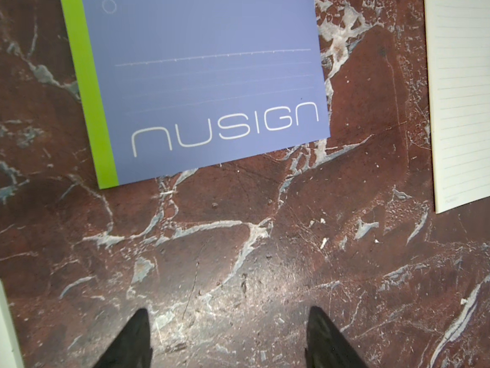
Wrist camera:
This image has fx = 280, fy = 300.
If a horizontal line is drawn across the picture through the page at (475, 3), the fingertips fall below it.
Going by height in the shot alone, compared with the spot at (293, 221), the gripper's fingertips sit lower.
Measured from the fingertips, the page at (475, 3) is 0.328 m away.
